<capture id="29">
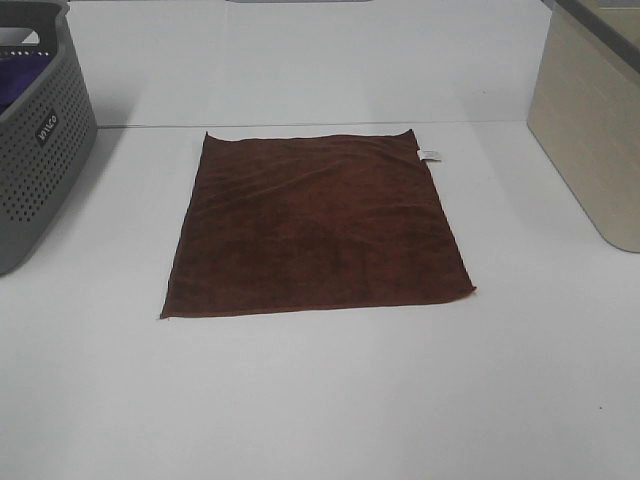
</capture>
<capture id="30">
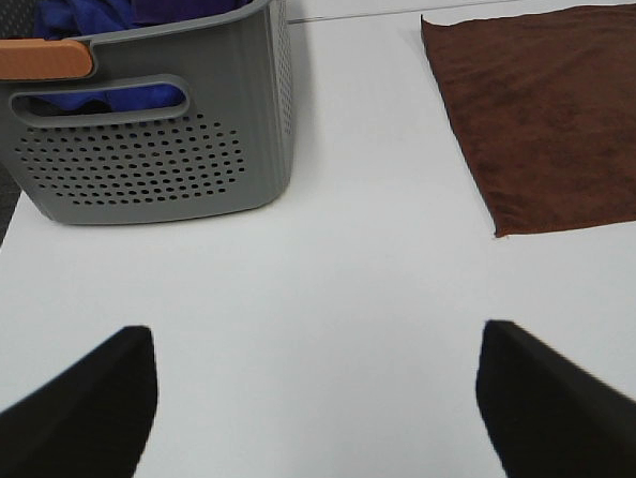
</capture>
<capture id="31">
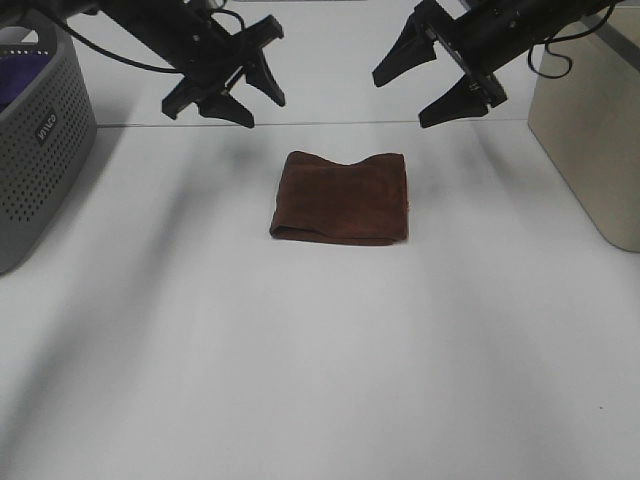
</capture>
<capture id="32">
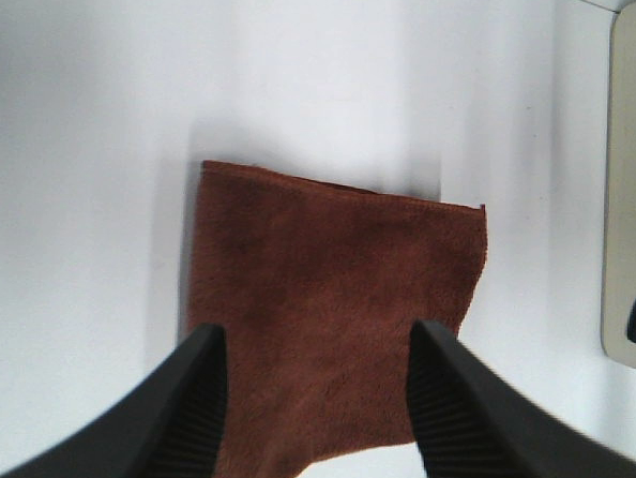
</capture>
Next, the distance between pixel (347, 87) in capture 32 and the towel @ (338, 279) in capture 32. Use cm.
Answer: 10.2
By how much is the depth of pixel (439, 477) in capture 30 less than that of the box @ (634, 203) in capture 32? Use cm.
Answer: 9.3
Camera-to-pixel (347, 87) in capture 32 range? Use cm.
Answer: 27.9
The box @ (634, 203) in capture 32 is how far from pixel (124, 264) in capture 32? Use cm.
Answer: 39.6
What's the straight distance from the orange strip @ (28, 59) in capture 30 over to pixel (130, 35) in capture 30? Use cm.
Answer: 6.5
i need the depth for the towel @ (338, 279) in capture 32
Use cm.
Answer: 27.6
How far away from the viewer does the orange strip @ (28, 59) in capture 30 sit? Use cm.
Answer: 32.5
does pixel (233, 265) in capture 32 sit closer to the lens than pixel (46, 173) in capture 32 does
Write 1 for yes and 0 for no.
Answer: 0
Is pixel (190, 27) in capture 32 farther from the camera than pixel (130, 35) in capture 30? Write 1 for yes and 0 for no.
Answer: 0
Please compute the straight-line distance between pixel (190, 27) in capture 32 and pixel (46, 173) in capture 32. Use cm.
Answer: 8.6
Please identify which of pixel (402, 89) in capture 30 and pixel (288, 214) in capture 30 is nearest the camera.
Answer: pixel (288, 214) in capture 30
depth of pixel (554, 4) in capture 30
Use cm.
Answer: 67.3
